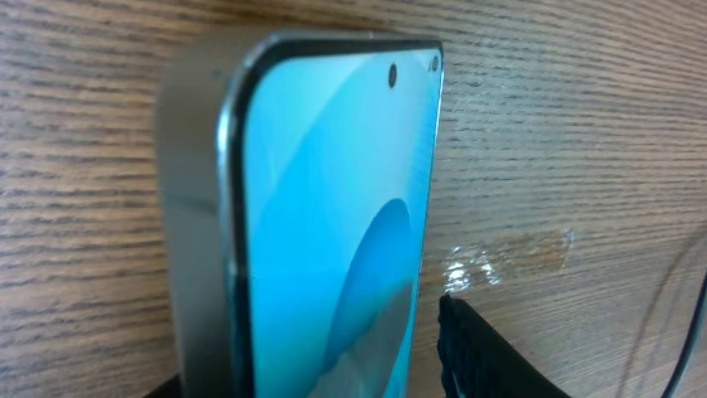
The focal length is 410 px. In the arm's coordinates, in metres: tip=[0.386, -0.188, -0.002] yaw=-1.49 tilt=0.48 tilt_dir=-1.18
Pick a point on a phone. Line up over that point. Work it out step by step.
Phone: pixel (299, 108)
Spot straight below the gripper: (367, 317)
Gap right in the image: about -0.021 m
Gap up in the image: about 0.054 m
Image right, in the arm's axes = (cos(yaw), sin(yaw)) = (cos(-1.49), sin(-1.49)) = (0.081, -0.997)
Image up, in the arm's axes = (-sin(yaw), cos(yaw)) = (0.997, 0.081)
Move = gap right * image right + gap up * image up = -0.021 * (0.081, -0.997) + 0.054 * (0.997, 0.081) = (0.052, 0.025) m
Target = tip + move = (0.386, -0.188) + (0.052, 0.025) = (0.438, -0.163) m
Distance to move = sqrt(0.052^2 + 0.025^2) = 0.058 m
Lined up already (within 0.02 m)? 0.058 >= 0.02, so no
